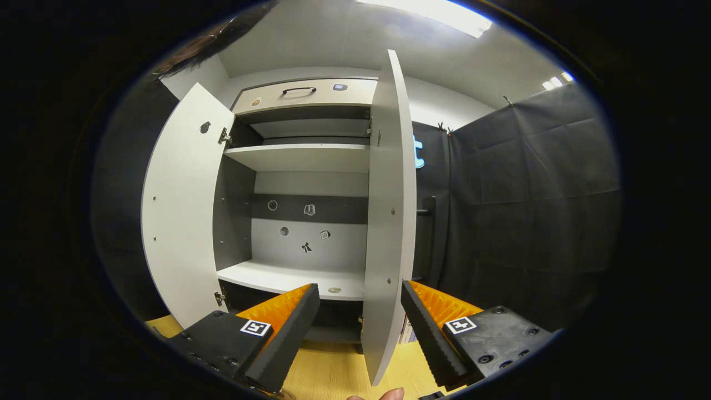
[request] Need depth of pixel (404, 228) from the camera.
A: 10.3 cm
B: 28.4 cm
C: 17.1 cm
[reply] C
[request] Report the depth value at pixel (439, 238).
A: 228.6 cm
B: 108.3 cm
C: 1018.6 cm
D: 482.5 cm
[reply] B
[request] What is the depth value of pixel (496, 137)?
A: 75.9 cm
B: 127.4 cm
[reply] A
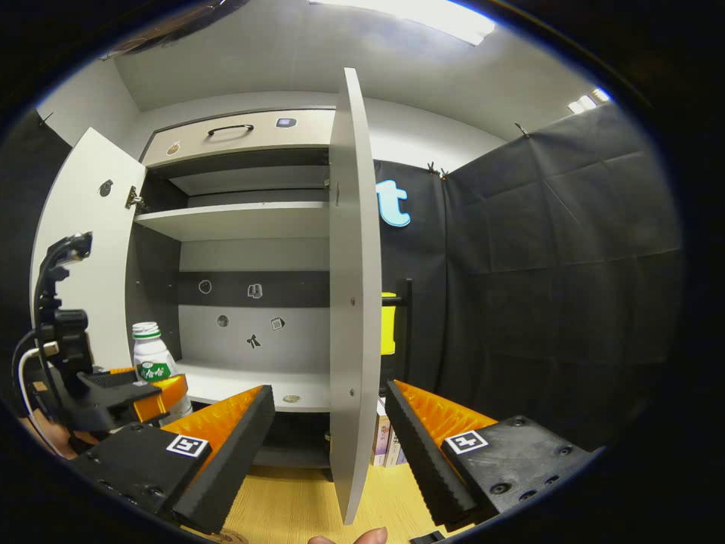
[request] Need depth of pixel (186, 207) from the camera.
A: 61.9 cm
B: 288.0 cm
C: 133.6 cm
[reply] A
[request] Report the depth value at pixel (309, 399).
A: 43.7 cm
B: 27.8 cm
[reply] A
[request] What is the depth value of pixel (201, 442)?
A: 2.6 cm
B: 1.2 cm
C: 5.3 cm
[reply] C
